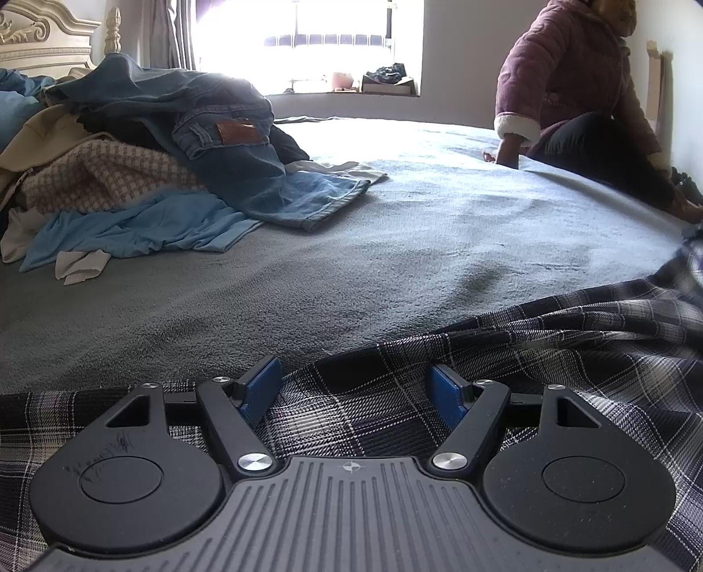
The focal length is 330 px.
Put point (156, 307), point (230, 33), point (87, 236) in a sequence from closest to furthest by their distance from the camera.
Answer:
point (156, 307)
point (87, 236)
point (230, 33)

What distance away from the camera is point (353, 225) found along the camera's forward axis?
1.003 ft

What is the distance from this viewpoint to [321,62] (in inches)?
84.25

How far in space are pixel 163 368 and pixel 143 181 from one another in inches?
11.34

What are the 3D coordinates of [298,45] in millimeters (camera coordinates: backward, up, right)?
(-2033, 1891, -427)

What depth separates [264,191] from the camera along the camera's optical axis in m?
0.356

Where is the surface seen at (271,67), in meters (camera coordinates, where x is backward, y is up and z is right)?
(-2.066, 1.694, -0.622)

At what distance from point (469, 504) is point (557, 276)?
0.227 metres

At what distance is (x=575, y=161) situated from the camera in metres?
0.631

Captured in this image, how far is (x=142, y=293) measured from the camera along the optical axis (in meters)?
0.207

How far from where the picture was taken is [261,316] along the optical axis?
185mm

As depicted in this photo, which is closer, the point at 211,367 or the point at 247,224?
the point at 211,367

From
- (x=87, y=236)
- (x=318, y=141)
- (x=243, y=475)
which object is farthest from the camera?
(x=318, y=141)

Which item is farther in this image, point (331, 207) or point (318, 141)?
point (318, 141)

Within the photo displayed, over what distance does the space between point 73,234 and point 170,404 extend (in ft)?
1.109

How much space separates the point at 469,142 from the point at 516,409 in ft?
2.925

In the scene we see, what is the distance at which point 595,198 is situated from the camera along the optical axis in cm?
45.9

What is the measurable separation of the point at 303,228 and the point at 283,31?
8.361 ft

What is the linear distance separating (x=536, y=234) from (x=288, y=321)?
261 millimetres

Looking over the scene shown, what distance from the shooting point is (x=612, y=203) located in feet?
1.470

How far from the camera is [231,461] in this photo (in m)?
0.062

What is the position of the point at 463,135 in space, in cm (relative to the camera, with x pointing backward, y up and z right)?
(-94.4, 49.6, 35.6)
